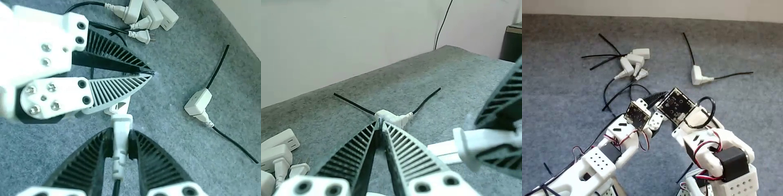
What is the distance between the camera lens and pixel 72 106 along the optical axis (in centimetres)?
10.6

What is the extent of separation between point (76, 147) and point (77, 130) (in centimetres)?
2.2

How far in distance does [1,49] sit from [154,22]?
269 millimetres

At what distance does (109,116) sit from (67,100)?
0.17 metres

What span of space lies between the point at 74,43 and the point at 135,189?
0.728 feet

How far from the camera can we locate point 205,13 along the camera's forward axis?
39.8 cm

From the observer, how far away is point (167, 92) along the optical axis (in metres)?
0.32

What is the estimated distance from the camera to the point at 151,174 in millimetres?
84

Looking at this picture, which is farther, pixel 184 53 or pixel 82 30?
pixel 184 53

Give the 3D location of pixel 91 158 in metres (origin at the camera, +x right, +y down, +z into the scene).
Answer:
(-0.022, 0.030, 0.093)

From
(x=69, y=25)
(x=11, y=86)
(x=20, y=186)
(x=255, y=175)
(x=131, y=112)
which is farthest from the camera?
(x=255, y=175)

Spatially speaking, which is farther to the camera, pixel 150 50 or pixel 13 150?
pixel 150 50

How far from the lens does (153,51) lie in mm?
326

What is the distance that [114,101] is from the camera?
0.13 metres

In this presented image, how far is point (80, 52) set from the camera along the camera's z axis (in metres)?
0.12

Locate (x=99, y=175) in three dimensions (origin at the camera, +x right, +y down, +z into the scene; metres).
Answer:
(-0.017, 0.037, 0.089)

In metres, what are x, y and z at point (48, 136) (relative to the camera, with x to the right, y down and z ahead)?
(-0.110, 0.049, 0.236)

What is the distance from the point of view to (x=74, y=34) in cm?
11.4

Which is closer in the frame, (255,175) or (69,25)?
(69,25)

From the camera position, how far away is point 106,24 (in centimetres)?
30.4

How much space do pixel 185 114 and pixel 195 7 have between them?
0.23 m

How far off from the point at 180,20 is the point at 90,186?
0.36 meters

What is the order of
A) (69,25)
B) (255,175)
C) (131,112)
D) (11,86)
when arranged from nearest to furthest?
(11,86)
(69,25)
(131,112)
(255,175)
